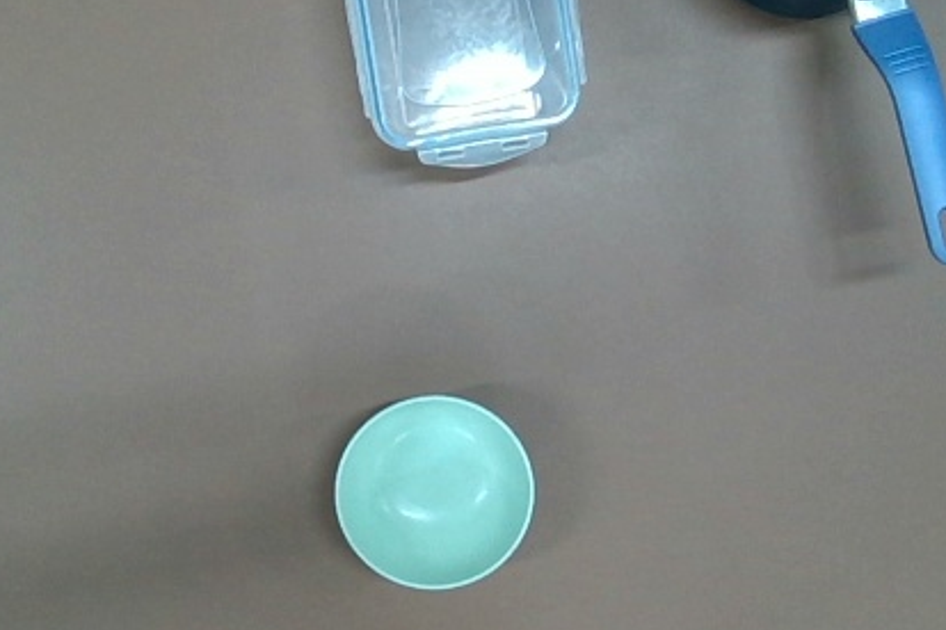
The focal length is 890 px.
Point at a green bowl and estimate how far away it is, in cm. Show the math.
Pixel: (435, 475)
Opposite edges: (337, 491), (533, 491)
Apparent size = 533 - 337 = 196 px
Real size ≈ 13.8 cm
Distance = focal length * real size / apparent size = 890 * 13.8 / 196 = 62.7 cm
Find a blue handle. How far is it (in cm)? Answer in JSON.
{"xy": [892, 39], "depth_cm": 54.1}
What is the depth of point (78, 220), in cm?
62.0
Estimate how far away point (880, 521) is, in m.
0.65
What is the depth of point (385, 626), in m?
0.65
